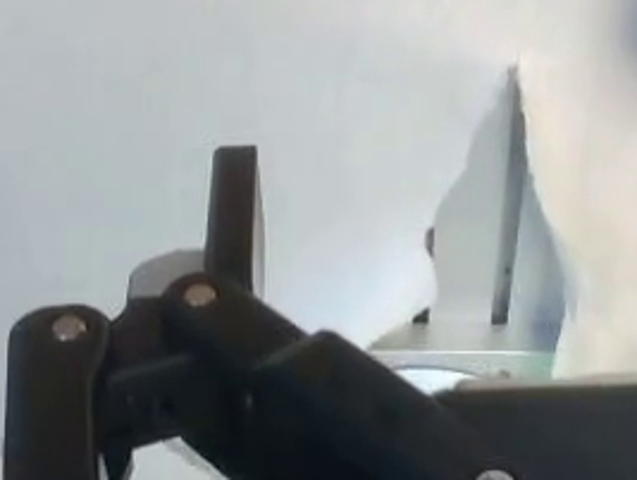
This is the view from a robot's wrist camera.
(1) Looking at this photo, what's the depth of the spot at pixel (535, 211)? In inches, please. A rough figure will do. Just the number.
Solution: 27
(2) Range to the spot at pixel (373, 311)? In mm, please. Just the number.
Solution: 727
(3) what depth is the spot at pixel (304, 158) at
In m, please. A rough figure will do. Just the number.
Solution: 0.66
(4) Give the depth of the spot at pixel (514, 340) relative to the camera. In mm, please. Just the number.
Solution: 735
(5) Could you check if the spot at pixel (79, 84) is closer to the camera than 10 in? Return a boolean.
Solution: false
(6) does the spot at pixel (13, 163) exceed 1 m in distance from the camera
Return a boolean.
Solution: false
